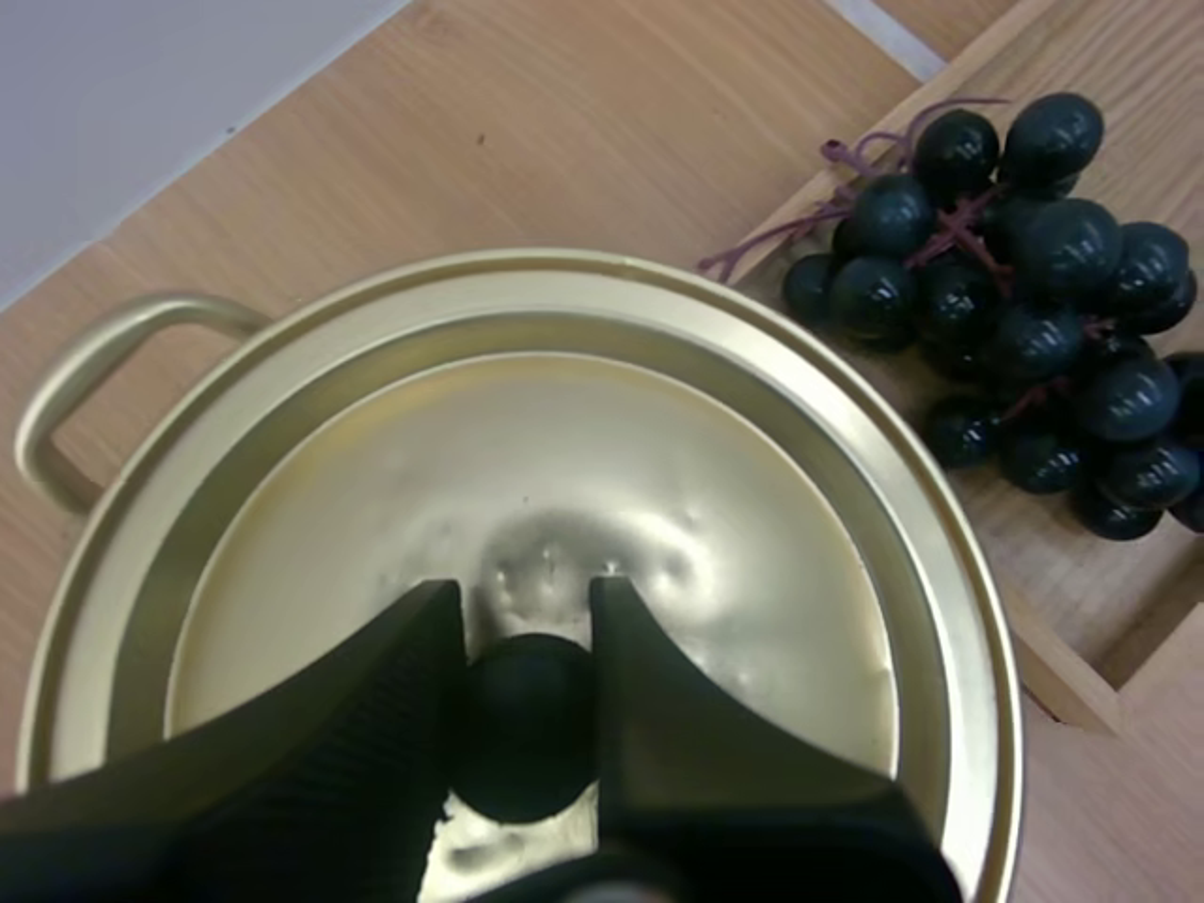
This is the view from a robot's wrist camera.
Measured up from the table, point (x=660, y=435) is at 74 millimetres.
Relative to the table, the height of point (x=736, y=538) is 72 millimetres.
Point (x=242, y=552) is 72 millimetres above the table.
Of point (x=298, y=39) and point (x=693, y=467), point (x=298, y=39) is lower.
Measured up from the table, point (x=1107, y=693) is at 25 millimetres.
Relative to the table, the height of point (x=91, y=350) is 92 millimetres.
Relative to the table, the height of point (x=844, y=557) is 72 millimetres.
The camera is 216 millimetres above the table.
